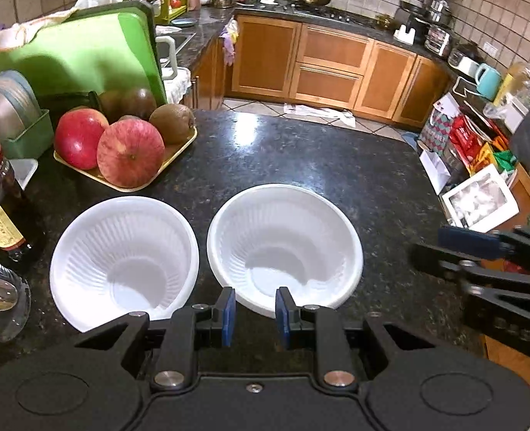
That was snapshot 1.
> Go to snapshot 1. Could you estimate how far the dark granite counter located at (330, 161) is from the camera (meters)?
about 0.40 m
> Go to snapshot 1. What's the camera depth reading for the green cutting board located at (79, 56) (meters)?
about 0.34 m
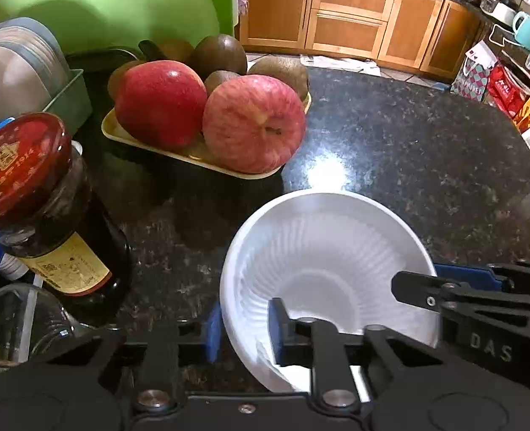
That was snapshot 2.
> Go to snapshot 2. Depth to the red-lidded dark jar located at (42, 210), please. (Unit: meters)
about 0.11 m
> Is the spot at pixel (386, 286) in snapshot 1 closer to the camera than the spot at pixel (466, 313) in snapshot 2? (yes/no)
no
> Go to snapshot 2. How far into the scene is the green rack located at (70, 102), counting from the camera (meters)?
about 0.27 m
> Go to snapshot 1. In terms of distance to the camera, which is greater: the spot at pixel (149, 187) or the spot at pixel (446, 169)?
the spot at pixel (446, 169)
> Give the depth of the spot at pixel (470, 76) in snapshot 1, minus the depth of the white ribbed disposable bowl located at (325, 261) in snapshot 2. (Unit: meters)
1.29 m
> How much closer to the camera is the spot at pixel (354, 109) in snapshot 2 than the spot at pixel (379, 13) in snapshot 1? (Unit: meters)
1.79 m
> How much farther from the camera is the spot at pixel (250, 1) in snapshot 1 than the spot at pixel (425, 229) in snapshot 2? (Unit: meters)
1.65 m
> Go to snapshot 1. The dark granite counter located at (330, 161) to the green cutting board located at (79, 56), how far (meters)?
about 0.44 m
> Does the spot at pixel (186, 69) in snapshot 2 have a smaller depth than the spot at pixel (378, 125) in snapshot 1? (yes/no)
yes
